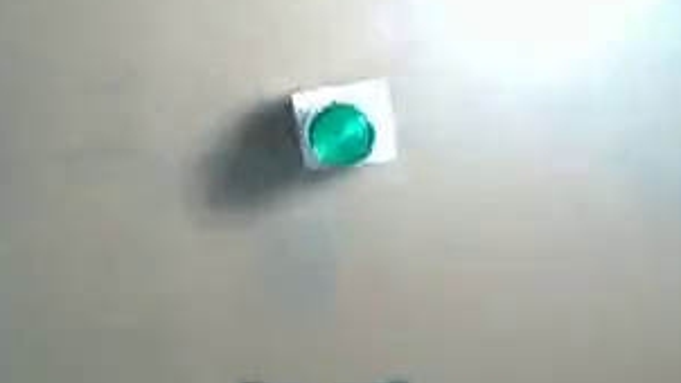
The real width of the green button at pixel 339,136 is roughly 2.4 centimetres.
